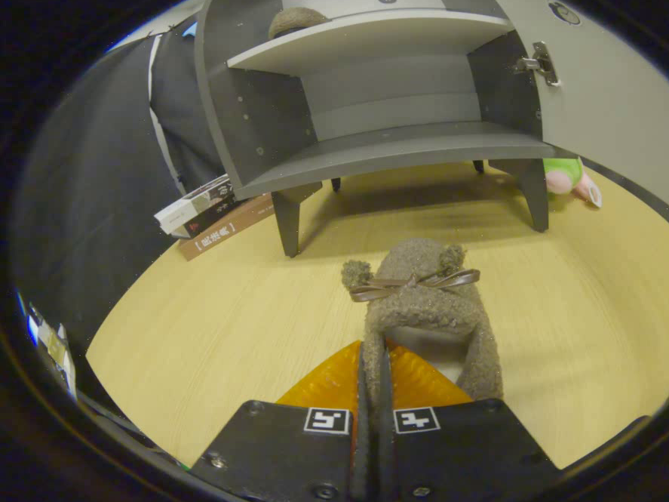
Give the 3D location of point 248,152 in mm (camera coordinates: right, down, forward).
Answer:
(-116, -144, 277)

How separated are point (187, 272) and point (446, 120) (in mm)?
638

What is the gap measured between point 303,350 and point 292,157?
1.061 ft

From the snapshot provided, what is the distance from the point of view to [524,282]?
0.652ft

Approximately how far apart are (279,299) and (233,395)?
0.495 ft

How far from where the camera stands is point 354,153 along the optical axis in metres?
0.263

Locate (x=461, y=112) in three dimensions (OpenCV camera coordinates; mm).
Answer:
(247, -326, 365)

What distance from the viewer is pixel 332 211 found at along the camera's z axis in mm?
473

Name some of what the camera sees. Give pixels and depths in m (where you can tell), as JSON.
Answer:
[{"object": "fuzzy brown slipper", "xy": [423, 303]}, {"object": "grey shoe cabinet", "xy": [378, 85], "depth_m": 0.370}, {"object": "bench", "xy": [219, 327], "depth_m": 0.276}]

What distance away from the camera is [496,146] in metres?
0.178

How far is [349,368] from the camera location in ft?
0.381

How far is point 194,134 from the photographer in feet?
2.372

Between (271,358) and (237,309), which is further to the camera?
(237,309)

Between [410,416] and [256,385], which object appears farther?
[256,385]

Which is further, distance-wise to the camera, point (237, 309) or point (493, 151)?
point (237, 309)

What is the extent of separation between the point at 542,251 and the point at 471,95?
38.3 centimetres

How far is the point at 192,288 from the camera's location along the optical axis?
37.3 centimetres

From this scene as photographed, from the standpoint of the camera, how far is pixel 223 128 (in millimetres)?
228
